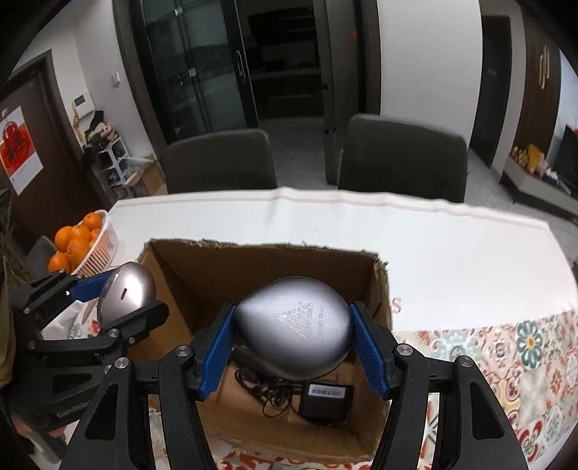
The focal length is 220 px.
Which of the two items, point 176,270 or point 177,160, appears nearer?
point 176,270

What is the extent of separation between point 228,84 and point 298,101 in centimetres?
189.5

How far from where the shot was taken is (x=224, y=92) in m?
1.08

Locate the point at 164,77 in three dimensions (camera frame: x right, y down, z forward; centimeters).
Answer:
(-86.1, -115.8, 97.4)

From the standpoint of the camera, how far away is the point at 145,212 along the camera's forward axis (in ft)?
1.72

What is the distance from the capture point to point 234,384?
0.23m

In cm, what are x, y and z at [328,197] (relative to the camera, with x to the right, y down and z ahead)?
(7.6, -10.6, 45.2)

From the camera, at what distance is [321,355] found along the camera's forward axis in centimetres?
9.2

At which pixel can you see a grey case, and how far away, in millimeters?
(294, 338), 95 millimeters

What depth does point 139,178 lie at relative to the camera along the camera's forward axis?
4.282 feet

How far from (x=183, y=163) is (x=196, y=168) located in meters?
0.05

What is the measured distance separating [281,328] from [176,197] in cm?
57.4

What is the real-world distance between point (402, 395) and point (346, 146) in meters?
0.62

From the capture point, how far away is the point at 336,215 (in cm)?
41.8

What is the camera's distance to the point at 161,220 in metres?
0.48

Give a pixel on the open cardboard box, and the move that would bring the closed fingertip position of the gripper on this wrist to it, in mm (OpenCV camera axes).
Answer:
[260,260], offset (-29, -26, 64)

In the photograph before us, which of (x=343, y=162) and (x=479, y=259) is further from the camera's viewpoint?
(x=343, y=162)

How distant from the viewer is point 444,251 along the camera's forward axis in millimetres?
330

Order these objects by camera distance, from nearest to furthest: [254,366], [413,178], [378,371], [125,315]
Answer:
[378,371], [125,315], [254,366], [413,178]
